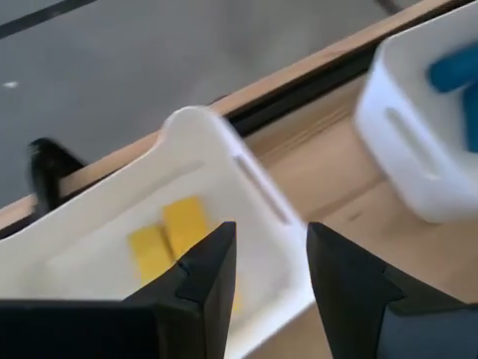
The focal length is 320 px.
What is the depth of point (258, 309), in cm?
24.0
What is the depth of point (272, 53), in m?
1.392
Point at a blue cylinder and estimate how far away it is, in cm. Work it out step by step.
Position in the image: (465, 65)
Edge pixels: (461, 48), (475, 80)
Size in pixels = √((475 - 461)² + (80 - 48)²) = 35 px
Real size ≈ 3.1 cm
Depth = focal length × real size / size in pixels = 320 × 3.1 / 35 = 28.3 cm
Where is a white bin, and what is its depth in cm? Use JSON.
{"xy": [456, 184], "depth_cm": 20.3}
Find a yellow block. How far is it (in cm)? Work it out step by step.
Position in the image: (146, 239)
Edge pixels: (135, 259), (167, 248)
Size in pixels = √((167 - 135)² + (259 - 248)²) = 34 px
Real size ≈ 2.5 cm
Depth = focal length × real size / size in pixels = 320 × 2.5 / 34 = 23.5 cm
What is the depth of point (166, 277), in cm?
6.7
